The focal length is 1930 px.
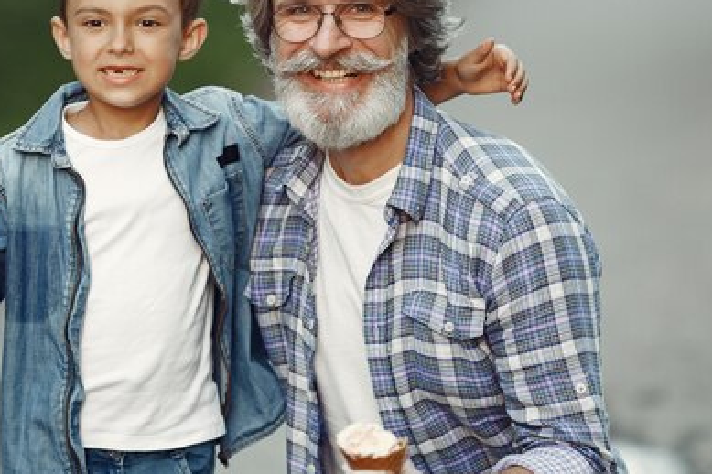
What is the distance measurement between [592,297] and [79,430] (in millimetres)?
1011

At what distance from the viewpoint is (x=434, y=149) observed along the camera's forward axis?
376 cm

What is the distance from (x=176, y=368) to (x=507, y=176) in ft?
2.45

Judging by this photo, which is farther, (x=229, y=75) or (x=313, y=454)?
(x=229, y=75)

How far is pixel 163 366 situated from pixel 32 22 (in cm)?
1126

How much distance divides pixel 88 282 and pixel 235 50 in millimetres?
9927

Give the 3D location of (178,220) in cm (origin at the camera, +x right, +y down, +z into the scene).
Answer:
(-35, -3, 375)

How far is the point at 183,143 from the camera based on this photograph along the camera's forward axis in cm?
379

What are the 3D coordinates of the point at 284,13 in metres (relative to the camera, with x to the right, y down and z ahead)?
(-0.14, -0.44, 3.76)

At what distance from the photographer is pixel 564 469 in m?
3.48

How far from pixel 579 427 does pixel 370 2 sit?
35.8 inches

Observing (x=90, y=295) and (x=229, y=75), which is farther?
(x=229, y=75)

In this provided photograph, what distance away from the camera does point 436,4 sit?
3822mm

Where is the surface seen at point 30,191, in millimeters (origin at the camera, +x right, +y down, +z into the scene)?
(-626, -88, 3687)

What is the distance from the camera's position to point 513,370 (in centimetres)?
358

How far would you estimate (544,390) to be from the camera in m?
3.56

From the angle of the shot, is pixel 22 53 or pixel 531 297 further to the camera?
pixel 22 53

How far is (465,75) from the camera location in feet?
13.2

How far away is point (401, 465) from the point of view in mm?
3192

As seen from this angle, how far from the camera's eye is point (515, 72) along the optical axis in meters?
3.98

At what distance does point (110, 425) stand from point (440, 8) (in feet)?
3.45
